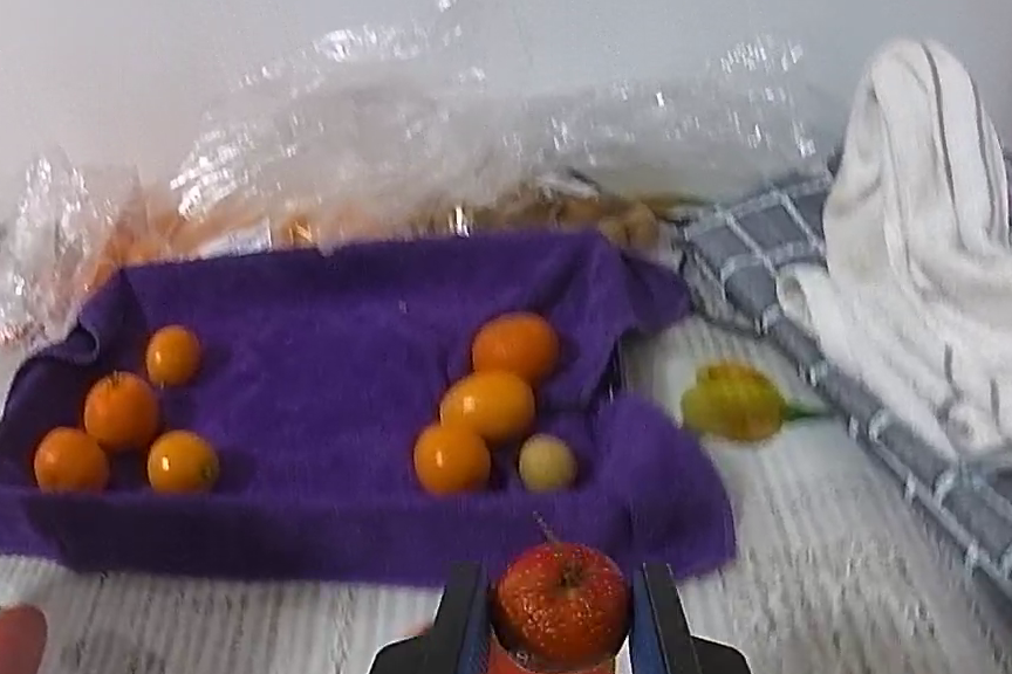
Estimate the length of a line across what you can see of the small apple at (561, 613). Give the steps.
Physical size ~ 2.1 cm
Opposite edges: (561, 542), (561, 671)
Size in pixels = 671 - 542 = 129 px
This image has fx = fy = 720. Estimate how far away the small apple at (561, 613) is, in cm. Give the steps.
Depth = focal length * physical size / size in pixels = 720 * 2.1 / 129 = 11.7 cm
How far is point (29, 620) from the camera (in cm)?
25.4
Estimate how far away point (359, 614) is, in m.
0.263
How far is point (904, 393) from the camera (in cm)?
29.3
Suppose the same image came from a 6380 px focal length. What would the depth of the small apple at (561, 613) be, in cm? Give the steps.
Depth = focal length * physical size / size in pixels = 6380 * 2.1 / 129 = 103.9 cm
